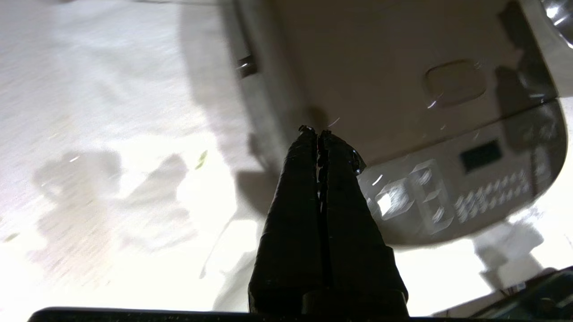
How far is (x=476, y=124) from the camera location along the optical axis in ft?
0.72

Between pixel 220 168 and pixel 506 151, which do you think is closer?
pixel 506 151

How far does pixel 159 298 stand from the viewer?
32.5cm

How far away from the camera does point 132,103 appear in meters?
0.37

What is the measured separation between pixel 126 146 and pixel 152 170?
0.04 meters

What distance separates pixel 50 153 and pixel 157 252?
0.538ft

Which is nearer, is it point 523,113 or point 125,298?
point 523,113

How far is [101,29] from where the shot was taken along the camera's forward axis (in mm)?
378

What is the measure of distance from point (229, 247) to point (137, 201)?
121 millimetres

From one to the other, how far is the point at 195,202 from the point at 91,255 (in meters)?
0.12

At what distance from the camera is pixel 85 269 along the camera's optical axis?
1.029 ft

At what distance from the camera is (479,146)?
0.719 ft

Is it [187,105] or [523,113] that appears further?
[187,105]

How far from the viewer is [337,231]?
84 mm

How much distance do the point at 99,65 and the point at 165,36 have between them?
91 millimetres

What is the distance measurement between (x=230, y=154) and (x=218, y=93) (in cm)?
8.7

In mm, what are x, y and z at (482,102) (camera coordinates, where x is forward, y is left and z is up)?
(221, -147, 47)

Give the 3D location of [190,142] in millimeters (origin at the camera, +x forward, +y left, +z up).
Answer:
(377, 123, 29)

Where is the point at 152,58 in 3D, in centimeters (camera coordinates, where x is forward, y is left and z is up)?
(38.9, 17.7, 14.0)

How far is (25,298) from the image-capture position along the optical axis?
0.29m

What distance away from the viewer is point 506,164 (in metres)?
0.22
